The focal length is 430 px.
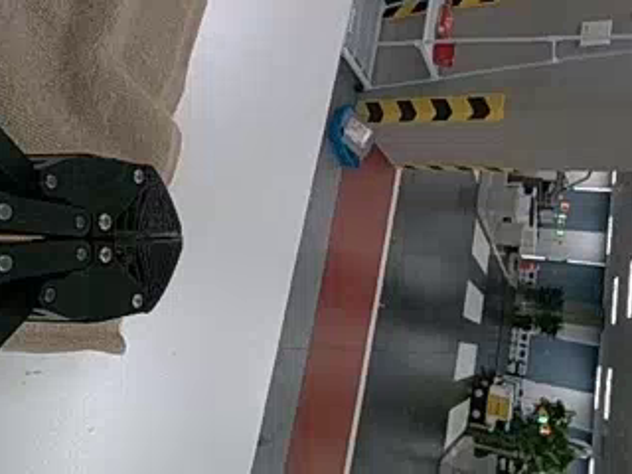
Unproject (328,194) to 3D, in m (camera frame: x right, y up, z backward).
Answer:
(0.068, 0.225, -2.277)

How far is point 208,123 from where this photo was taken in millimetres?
380

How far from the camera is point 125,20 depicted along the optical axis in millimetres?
283

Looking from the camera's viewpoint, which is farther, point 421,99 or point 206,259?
point 421,99

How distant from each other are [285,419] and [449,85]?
6.156ft

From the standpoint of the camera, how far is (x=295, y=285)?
2.063 m

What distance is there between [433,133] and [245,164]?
87.72 inches

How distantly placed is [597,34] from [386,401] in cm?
287.0

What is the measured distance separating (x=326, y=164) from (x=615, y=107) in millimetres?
1340

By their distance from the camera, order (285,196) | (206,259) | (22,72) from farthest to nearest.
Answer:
(285,196), (206,259), (22,72)

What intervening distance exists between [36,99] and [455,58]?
231.5 centimetres

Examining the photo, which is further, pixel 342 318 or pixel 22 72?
pixel 342 318

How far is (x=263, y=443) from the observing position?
1.944m

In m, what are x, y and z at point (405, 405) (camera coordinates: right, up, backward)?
(0.853, -1.604, -4.050)

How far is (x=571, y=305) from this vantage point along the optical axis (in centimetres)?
1352.6

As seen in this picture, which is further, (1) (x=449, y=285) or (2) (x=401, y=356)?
(1) (x=449, y=285)

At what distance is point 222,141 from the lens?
15.61 inches

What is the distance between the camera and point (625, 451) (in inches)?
314.33

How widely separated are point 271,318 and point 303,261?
1.631 meters

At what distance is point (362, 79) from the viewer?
2334 millimetres

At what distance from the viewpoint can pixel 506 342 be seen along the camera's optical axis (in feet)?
42.811

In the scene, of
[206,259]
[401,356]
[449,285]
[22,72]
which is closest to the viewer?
[22,72]

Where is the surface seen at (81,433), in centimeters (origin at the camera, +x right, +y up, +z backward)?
(-16.3, -13.7, -30.0)
